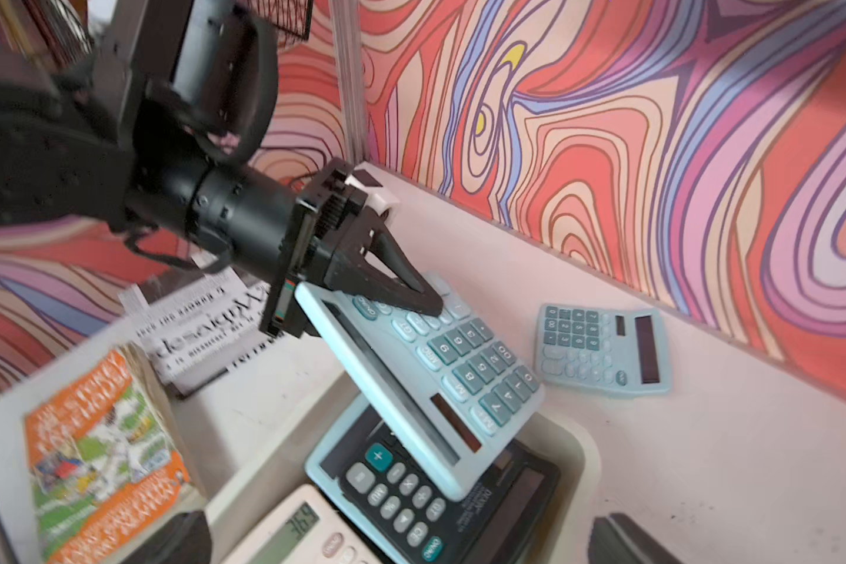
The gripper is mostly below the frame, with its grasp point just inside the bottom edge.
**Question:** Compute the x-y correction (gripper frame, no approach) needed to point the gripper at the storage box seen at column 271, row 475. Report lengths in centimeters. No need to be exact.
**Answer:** left: 11 centimeters; down: 15 centimeters

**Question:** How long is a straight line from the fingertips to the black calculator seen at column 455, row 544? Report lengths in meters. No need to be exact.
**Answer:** 0.22 meters

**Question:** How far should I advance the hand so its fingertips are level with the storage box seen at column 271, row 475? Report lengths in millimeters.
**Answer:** 156 millimeters

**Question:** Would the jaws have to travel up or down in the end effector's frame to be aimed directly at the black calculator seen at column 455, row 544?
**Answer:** down

